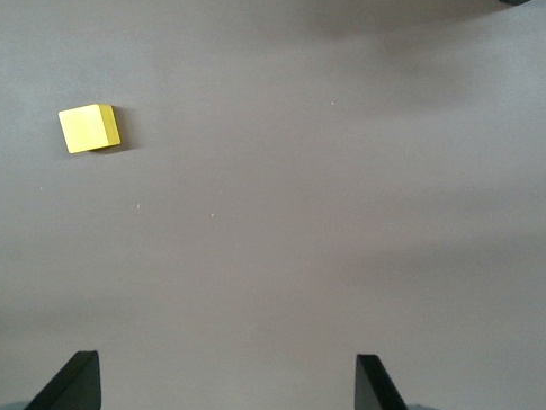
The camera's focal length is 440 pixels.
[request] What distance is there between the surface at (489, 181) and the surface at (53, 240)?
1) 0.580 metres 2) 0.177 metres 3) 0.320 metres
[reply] 1) 0.580 metres
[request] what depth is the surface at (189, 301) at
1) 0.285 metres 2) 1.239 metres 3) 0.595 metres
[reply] 3) 0.595 metres
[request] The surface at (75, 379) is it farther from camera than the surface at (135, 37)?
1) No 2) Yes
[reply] 1) No
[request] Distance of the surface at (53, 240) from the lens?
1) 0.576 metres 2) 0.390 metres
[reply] 1) 0.576 metres
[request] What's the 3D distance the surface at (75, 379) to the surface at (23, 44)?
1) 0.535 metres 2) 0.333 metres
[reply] 1) 0.535 metres
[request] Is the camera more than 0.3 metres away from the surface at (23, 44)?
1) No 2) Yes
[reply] 2) Yes
